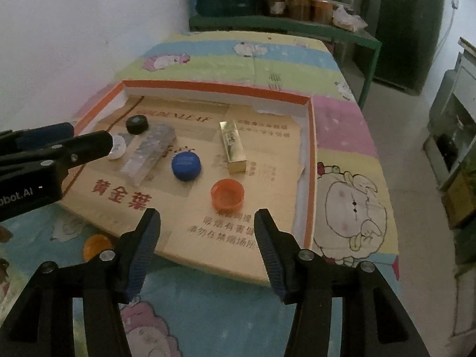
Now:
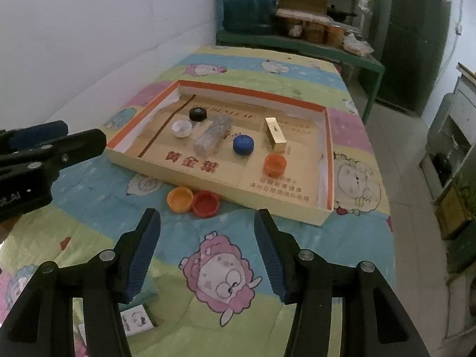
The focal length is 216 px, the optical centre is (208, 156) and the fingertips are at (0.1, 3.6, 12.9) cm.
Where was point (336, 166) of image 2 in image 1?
[324, 187]
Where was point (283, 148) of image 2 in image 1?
[242, 167]
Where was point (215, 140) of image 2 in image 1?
[149, 162]
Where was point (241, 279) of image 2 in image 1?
out of view
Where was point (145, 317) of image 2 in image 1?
out of view
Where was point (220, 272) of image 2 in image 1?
[141, 349]
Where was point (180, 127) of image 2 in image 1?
[114, 145]
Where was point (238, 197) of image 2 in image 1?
[170, 250]
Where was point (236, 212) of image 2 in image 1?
[164, 272]
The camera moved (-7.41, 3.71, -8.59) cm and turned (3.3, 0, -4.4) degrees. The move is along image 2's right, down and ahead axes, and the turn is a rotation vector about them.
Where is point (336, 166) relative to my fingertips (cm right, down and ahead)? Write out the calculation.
Same point in image 1: (324, 187)
Lens distortion: noticeable, but triangulation still works here
Corrected for the turn = (324, 187) rotated by (-3.3, 0, 4.4) degrees = (322, 209)
Parallax in y = 209 − 166 = 43 px
Pixels from centre = 209 − 156 = 53 px
Depth = (focal length × move down − pixels from centre × move ahead) ÷ parallax = (216 × 3.71 − 53 × (-8.59)) ÷ 43 = (801.36 − (-455.27)) ÷ 43 = 1256.63 ÷ 43 = 29.2 cm
Right of the camera ≈ 19.8 cm
Down from the camera ≈ 1.5 cm
From the fingertips = (right, down, depth) − fingertips = (19.8, 1.5, 29.2) − (0.1, 3.6, 12.9) = (19.7, -2.1, 16.3) cm
Is that point where the fingertips would close? no
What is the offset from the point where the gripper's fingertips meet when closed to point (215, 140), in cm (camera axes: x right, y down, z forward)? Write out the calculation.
Same point in image 1: (149, 162)
Lens distortion: small
Corrected for the turn = (149, 162) rotated by (-3.3, 0, 4.4) degrees = (148, 170)
Parallax in x = 148 − 215 = -67 px
Pixels from centre = 148 − 208 = -60 px
Depth = (focal length × move right − pixels from centre × move ahead) ÷ parallax = (216 × (-7.41) − (-60) × (-8.59)) ÷ (-67) = (-1600.56 − 515.4) ÷ (-67) = -2115.96 ÷ (-67) = 31.6 cm
Right of the camera = (x − centre x) × depth ÷ focal length = (215 − 208) × 31.6 ÷ 216 = 1.0 cm
Down from the camera = (y − centre y) × depth ÷ focal length = (140 − 156) × 31.6 ÷ 216 = -2.3 cm
From the fingertips = (right, down, depth) − fingertips = (1.0, -2.3, 31.6) − (0.1, 3.6, 12.9) = (0.9, -5.9, 18.7) cm
Is that point where the fingertips would close? no
